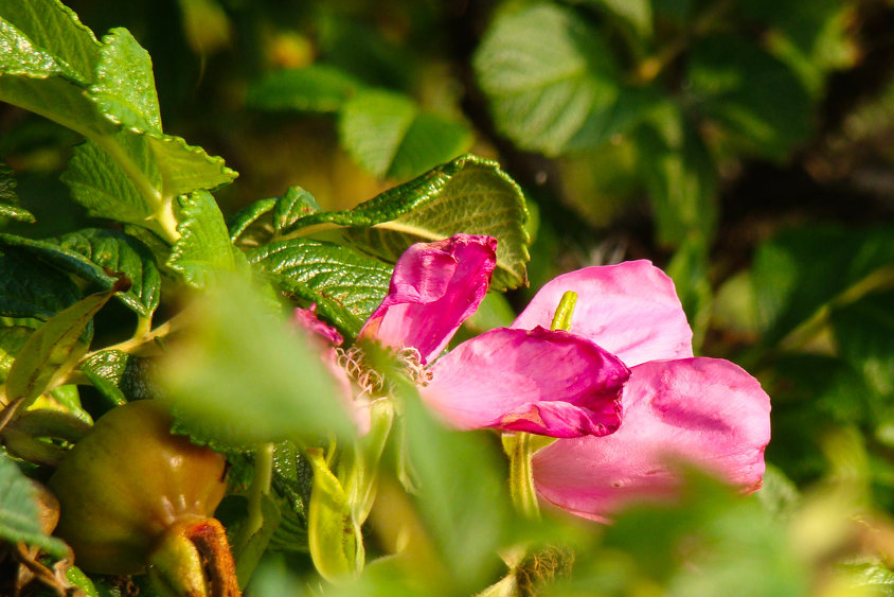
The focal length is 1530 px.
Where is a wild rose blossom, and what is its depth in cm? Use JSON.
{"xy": [493, 356], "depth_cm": 19.9}
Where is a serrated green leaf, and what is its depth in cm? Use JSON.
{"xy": [444, 215], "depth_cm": 22.8}
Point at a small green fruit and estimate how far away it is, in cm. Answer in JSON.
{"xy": [132, 487], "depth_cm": 19.2}
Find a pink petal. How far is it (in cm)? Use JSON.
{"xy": [663, 438], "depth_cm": 20.5}
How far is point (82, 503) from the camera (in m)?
0.191
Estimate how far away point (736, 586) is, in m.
0.138
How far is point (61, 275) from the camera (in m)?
0.213
